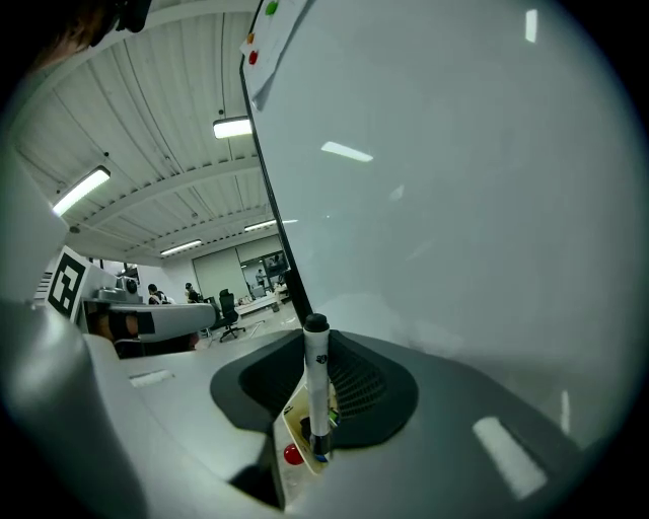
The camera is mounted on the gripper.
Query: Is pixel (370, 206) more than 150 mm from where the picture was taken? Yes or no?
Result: no
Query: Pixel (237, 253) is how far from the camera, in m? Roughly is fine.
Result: 3.74 m
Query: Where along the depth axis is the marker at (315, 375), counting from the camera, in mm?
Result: 97 mm
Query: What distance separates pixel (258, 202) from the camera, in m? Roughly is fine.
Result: 3.24 m
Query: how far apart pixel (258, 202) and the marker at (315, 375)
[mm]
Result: 3732 mm
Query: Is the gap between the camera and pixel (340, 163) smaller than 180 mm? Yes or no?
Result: yes
